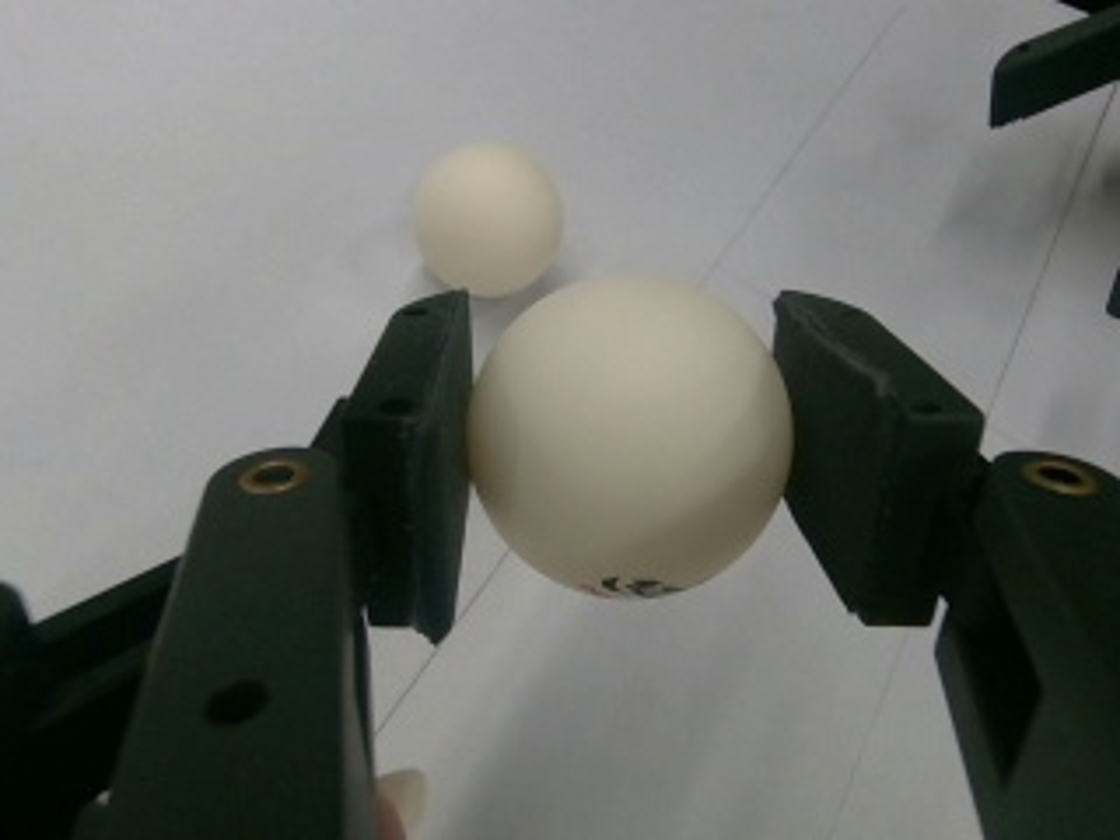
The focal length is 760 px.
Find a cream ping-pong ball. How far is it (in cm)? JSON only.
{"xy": [628, 428], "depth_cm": 9.1}
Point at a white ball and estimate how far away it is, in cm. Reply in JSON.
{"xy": [488, 211], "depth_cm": 18.6}
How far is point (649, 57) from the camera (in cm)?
28.4
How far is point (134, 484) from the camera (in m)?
0.174
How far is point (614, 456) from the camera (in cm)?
9.1
